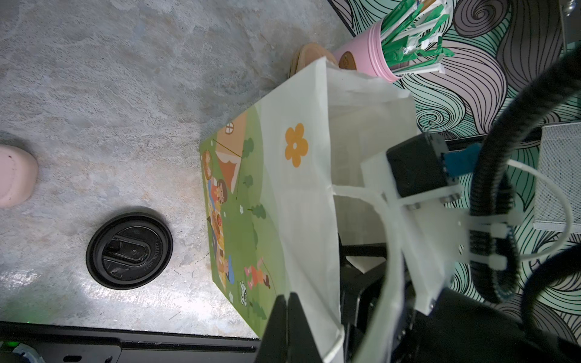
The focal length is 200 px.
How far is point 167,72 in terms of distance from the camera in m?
0.299

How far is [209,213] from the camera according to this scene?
313 millimetres

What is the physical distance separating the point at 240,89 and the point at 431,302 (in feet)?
1.219

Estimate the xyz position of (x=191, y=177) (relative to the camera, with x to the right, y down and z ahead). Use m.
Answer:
(-0.147, -0.014, 0.317)

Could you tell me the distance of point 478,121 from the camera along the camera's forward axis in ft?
2.300

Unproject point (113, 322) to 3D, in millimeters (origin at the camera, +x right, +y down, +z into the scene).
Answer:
(-223, 163, 262)

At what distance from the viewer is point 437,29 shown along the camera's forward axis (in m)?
0.285

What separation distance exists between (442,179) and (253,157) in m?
0.128

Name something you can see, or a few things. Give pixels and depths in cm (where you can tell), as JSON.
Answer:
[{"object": "loose black lid", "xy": [129, 251], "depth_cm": 25.3}, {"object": "white paper bag", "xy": [283, 194]}]

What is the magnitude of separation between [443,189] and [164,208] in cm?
32.3

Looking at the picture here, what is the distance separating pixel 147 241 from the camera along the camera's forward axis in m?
0.263

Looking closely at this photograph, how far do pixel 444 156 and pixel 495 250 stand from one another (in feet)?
0.172

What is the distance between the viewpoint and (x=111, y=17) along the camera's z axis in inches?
10.38

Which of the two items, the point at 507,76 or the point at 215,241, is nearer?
the point at 215,241

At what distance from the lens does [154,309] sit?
28.7cm

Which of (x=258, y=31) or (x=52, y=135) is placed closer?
(x=52, y=135)

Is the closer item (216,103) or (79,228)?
(79,228)

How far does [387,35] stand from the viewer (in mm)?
331
